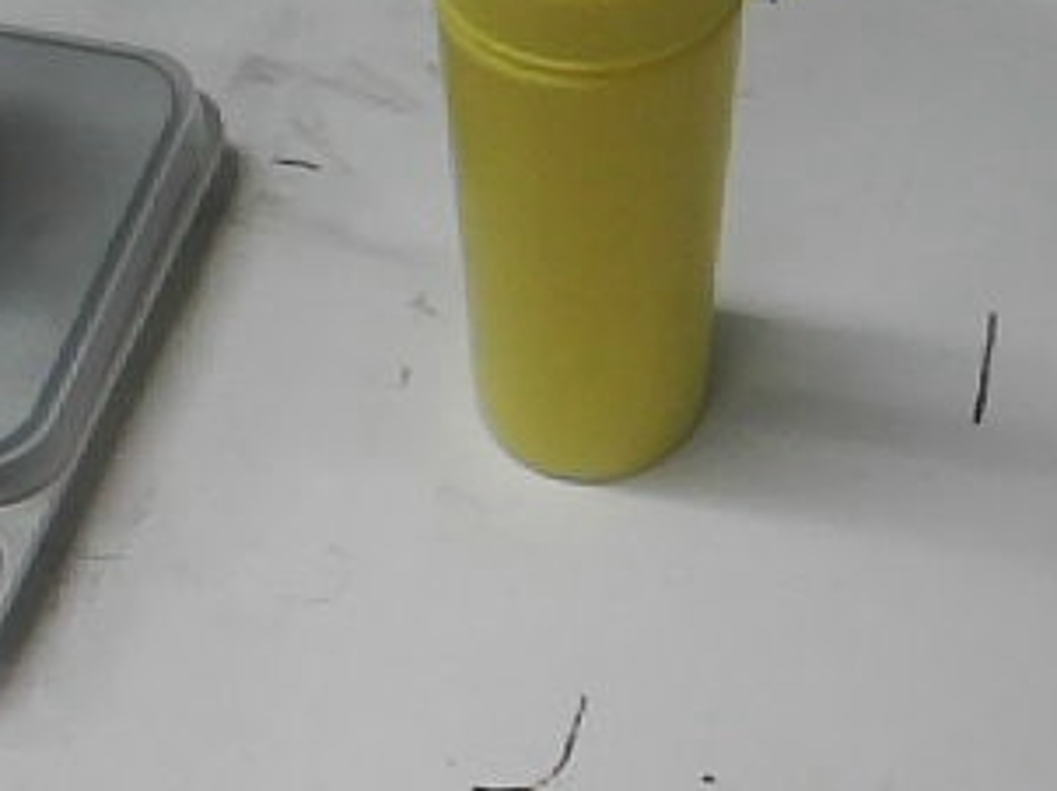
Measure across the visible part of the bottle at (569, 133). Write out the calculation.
True size ≈ 5.7 cm
Endpoints: (453, 133), (729, 133)
Apparent size = 729 - 453 = 276 px
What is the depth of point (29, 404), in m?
0.42
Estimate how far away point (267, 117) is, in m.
0.51
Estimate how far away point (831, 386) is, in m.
0.46
